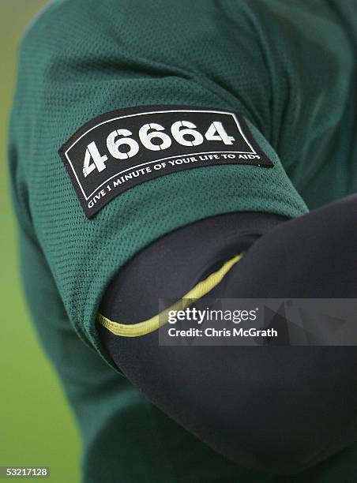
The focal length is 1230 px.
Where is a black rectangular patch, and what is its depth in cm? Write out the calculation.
Position in the image: (152, 148)
Opposite edges: (65, 164), (248, 129)
Apparent size = sqrt((248 - 65)**2 + (164 - 129)**2) = 186 px
Physical size ~ 9.0 cm
Depth = focal length * physical size / apparent size = 1230 * 9.0 / 186 = 59.5 cm
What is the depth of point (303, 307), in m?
0.549
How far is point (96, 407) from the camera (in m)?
0.745
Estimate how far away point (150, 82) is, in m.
0.611
